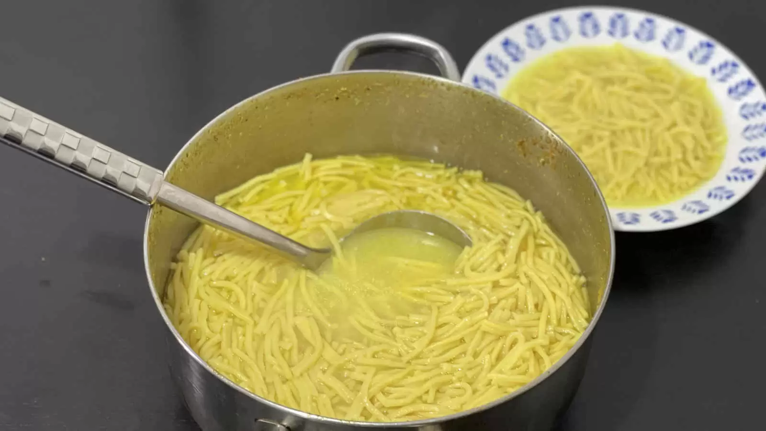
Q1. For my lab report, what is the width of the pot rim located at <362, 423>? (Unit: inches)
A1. Just about 9.4 in.

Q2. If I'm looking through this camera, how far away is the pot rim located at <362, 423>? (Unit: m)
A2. I'd say 0.532 m.

